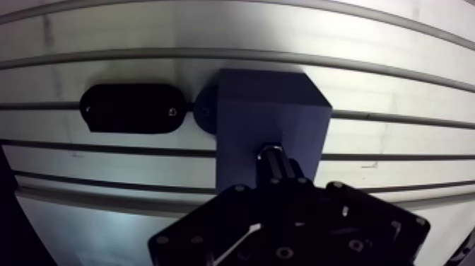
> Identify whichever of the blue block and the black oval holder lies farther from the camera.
The black oval holder is the more distant one.
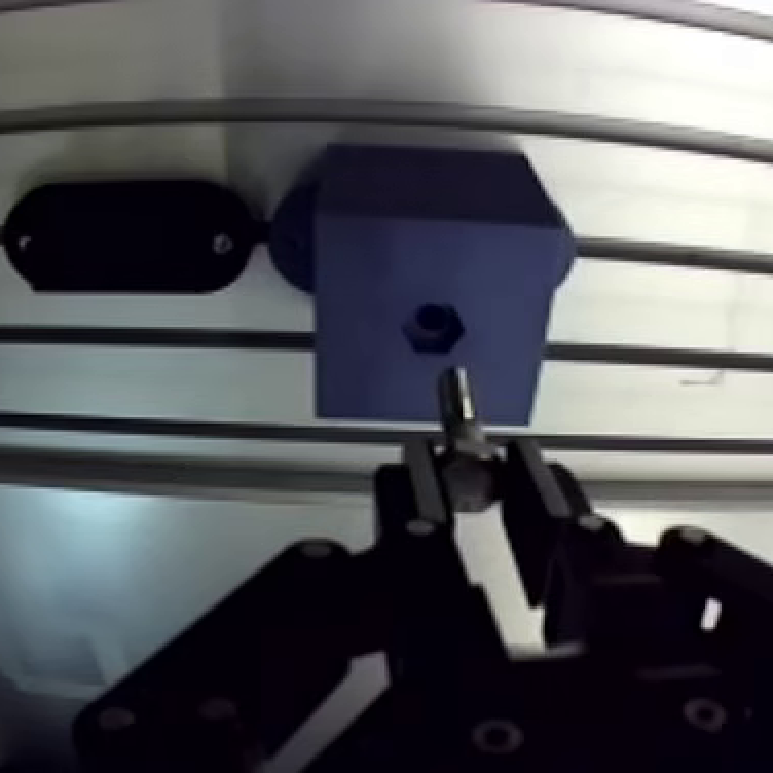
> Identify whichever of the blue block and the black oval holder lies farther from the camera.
The black oval holder is the more distant one.
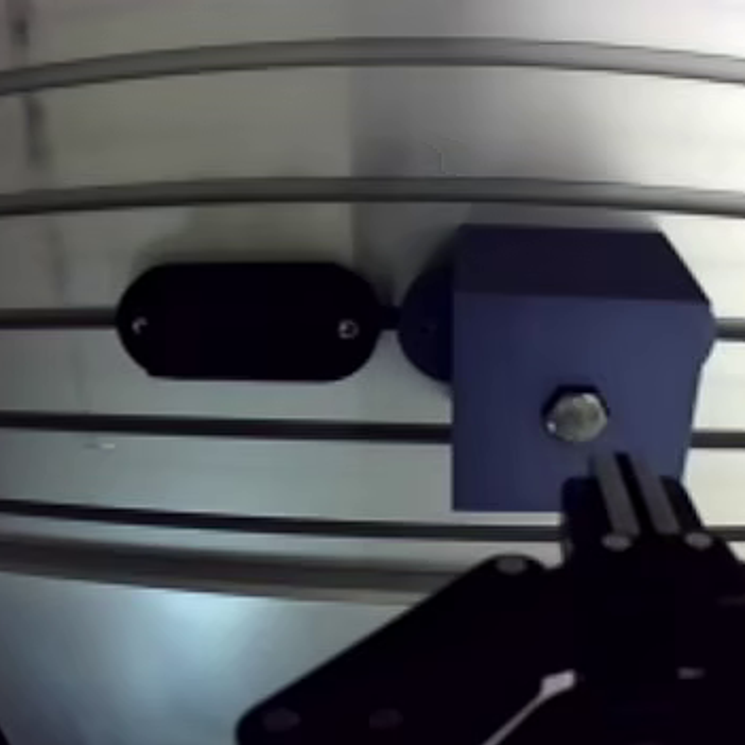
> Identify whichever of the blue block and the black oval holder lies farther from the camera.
The black oval holder is the more distant one.
